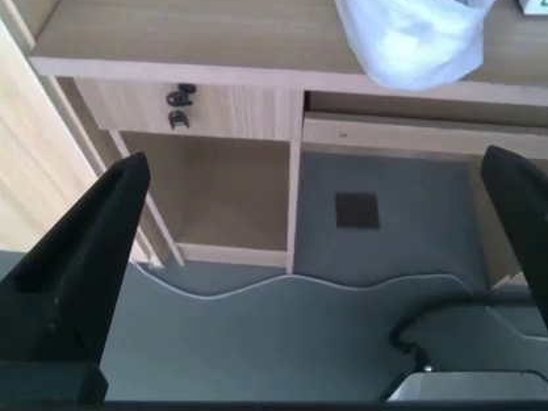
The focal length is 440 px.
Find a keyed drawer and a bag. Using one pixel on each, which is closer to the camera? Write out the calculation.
Keyed drawer: at (158, 108), depth: about 57.8 cm
Bag: at (423, 3), depth: about 39.3 cm
Compare the depths: 39.3 < 57.8
Answer: bag
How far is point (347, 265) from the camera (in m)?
1.13
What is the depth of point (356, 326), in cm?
104.8
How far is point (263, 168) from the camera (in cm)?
114.8
